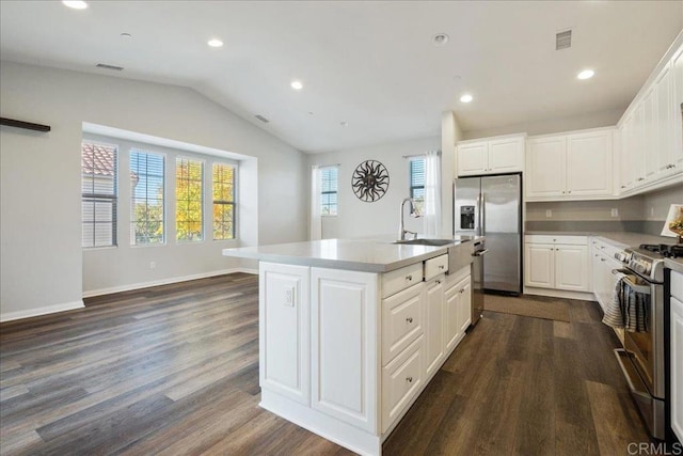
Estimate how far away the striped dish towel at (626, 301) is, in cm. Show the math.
Opposite edges: (633, 274), (620, 329)
Actual size ~ 31.7 cm
Size in the image = sqrt((633 - 620)**2 + (329 - 274)**2) = 57 px
Focal length ~ 320 px
Depth = focal length * actual size / size in the image = 320 * 31.7 / 57 = 178.0 cm
